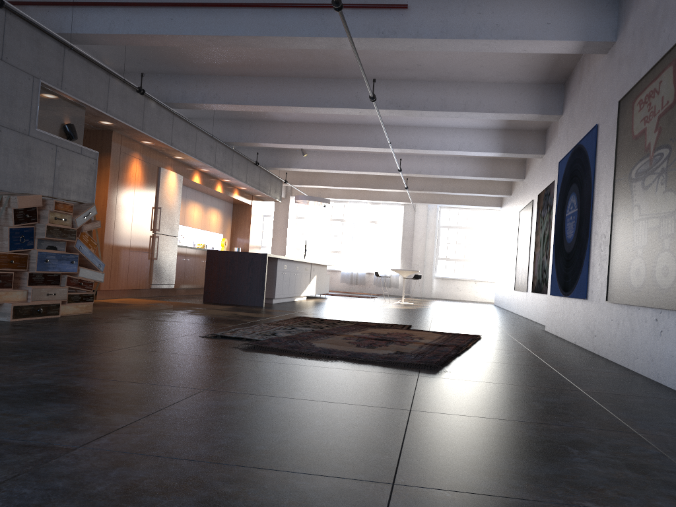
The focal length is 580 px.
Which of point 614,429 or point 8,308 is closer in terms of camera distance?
point 614,429

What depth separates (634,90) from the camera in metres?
5.66

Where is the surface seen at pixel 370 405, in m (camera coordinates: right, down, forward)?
(0.04, 0.72, 3.05)

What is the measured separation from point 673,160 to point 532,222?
28.9 ft

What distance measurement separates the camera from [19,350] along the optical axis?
3.98 meters

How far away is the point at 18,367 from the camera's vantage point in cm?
338

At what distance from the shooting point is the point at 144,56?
31.0 feet

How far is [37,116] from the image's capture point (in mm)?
6916

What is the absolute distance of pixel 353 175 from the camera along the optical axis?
1860 cm

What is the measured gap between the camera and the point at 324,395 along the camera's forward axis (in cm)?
321

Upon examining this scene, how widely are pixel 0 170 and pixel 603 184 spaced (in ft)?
22.0

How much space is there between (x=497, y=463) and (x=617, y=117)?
5065 mm

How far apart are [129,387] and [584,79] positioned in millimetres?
7189

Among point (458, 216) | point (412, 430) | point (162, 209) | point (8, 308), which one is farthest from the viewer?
point (458, 216)

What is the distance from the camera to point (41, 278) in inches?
242

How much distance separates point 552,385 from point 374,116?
8.93 m

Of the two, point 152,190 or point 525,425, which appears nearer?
point 525,425

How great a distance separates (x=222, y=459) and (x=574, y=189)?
7152mm

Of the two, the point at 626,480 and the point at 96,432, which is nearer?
the point at 626,480

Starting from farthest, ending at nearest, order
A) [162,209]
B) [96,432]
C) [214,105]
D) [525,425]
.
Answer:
[162,209] > [214,105] > [525,425] > [96,432]

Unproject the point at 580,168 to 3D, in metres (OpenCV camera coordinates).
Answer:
(2.89, -1.29, 7.75)

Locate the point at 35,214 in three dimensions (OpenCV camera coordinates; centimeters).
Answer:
(-337, -53, 602)

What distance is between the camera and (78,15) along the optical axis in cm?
736
